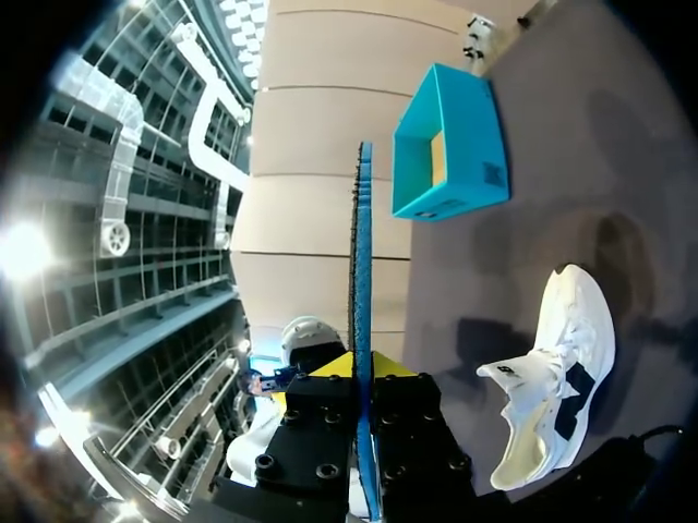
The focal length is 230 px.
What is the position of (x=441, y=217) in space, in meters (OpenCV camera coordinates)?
(0.214, -0.142, 0.603)

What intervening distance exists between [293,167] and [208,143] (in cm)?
509.6

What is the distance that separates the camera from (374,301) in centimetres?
182.9

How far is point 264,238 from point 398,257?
39.77 inches

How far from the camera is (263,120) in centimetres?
148.4

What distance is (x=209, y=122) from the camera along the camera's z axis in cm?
409.2

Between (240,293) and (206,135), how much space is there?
5.431 meters

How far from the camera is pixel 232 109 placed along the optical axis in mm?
4395

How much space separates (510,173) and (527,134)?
0.087 m

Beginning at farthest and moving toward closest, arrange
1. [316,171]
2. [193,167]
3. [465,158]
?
[193,167] → [316,171] → [465,158]

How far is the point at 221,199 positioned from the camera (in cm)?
551.1

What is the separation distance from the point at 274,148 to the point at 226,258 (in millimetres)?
6377

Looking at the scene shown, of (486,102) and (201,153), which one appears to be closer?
(486,102)

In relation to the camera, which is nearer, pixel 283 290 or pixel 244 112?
pixel 283 290

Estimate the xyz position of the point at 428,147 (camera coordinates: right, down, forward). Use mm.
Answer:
(217, -410, 681)

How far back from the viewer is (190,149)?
3.484m

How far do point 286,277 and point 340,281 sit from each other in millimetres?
417

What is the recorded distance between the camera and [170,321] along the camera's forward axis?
13.423 ft

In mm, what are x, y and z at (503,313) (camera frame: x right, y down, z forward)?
(259, 84, 366)

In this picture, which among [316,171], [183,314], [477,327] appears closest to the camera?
[477,327]

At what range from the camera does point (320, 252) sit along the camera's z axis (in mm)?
1615

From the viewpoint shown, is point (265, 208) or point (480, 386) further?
point (265, 208)

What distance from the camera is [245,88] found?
432.7cm
